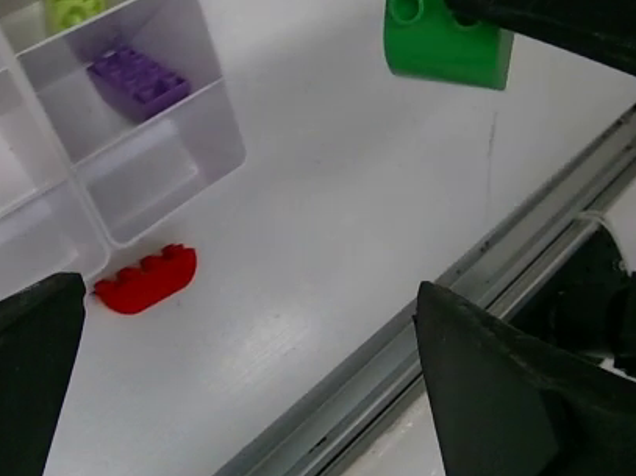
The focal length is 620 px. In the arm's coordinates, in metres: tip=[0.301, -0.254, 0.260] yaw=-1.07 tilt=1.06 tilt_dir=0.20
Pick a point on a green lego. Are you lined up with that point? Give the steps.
Green lego: pixel (435, 46)
Spot straight below the gripper: (66, 285)
Error right in the image ≈ 0.048 m
Error up in the image ≈ 0.066 m
Image right, in the arm's axes = (cos(yaw), sin(yaw)) = (cos(-1.07), sin(-1.07)) = (0.480, -0.877)
Image up, in the arm's axes = (-sin(yaw), cos(yaw)) = (0.877, 0.480)
Move = error right × image right + error up × image up = 0.048 × (0.480, -0.877) + 0.066 × (0.877, 0.480) = (0.081, -0.010) m
Goal = tip + move = (0.301, -0.254) + (0.081, -0.010) = (0.382, -0.264) m
Length of the move = √(0.081² + (-0.010)²) = 0.082 m
Lined up (within 0.02 m)? 0.082 ≥ 0.02, so no
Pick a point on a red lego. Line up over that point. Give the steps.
Red lego: pixel (142, 284)
Spot straight below the gripper: (66, 285)
Error right in the image ≈ 0.038 m
Error up in the image ≈ 0.001 m
Image right, in the arm's axes = (cos(yaw), sin(yaw)) = (cos(-1.07), sin(-1.07)) = (0.480, -0.877)
Image up, in the arm's axes = (-sin(yaw), cos(yaw)) = (0.877, 0.480)
Move = error right × image right + error up × image up = 0.038 × (0.480, -0.877) + 0.001 × (0.877, 0.480) = (0.019, -0.033) m
Goal = tip + move = (0.301, -0.254) + (0.019, -0.033) = (0.320, -0.287) m
Length of the move = √(0.019² + (-0.033)²) = 0.038 m
Lined up already (within 0.02 m)? 0.038 ≥ 0.02, so no
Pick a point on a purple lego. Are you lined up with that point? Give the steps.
Purple lego: pixel (133, 81)
Spot straight below the gripper: (66, 285)
Error right in the image ≈ 0.023 m
Error up in the image ≈ 0.114 m
Image right, in the arm's axes = (cos(yaw), sin(yaw)) = (cos(-1.07), sin(-1.07)) = (0.480, -0.877)
Image up, in the arm's axes = (-sin(yaw), cos(yaw)) = (0.877, 0.480)
Move = error right × image right + error up × image up = 0.023 × (0.480, -0.877) + 0.114 × (0.877, 0.480) = (0.111, 0.035) m
Goal = tip + move = (0.301, -0.254) + (0.111, 0.035) = (0.412, -0.219) m
Length of the move = √(0.111² + 0.035²) = 0.116 m
Lined up (within 0.02 m)? 0.116 ≥ 0.02, so no
